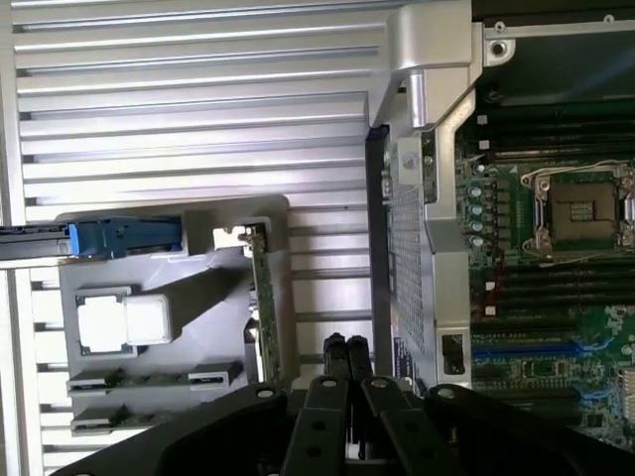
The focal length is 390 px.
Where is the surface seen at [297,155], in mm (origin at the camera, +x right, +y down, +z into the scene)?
(-18, -79, 353)

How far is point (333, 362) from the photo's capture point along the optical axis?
0.134 metres

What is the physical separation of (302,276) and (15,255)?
0.709 feet

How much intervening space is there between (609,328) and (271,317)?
0.290 meters

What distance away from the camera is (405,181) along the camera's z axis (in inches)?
7.94

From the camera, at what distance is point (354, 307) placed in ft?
1.173

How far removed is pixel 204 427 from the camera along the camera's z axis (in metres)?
0.086

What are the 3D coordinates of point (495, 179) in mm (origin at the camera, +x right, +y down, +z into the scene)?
(153, -53, 331)

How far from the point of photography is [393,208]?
0.298m

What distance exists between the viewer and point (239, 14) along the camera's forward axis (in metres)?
0.352

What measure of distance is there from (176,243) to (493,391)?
0.977 feet

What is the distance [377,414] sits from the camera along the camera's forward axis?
0.092 m

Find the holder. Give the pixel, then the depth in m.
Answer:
(199, 288), 0.284 m

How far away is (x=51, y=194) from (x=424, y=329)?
1.163 ft

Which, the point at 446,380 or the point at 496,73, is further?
the point at 496,73

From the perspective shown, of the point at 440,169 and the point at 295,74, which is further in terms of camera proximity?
the point at 295,74

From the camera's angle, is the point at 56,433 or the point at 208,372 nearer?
the point at 208,372

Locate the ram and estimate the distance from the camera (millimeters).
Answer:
[154,377], 349 millimeters

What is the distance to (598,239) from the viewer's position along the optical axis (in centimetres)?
32.8
